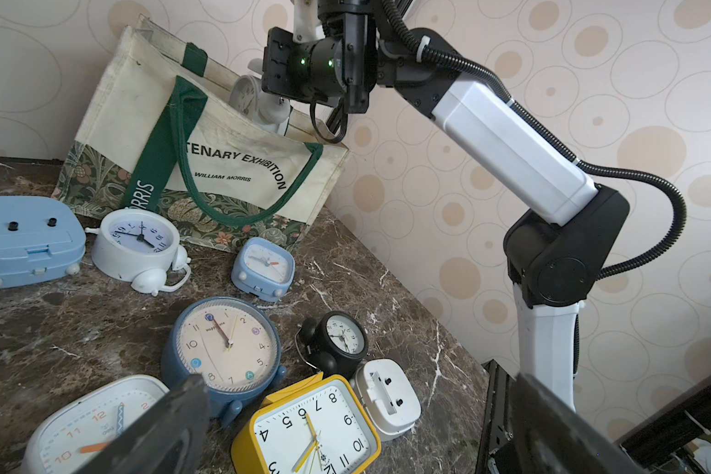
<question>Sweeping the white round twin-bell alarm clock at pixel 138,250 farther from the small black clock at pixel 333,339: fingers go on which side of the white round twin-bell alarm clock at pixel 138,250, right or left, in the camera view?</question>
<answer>right</answer>
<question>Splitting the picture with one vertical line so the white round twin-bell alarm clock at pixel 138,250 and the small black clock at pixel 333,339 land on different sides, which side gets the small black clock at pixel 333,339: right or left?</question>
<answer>right</answer>
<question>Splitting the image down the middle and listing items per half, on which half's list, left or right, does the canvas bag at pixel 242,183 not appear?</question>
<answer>right</answer>
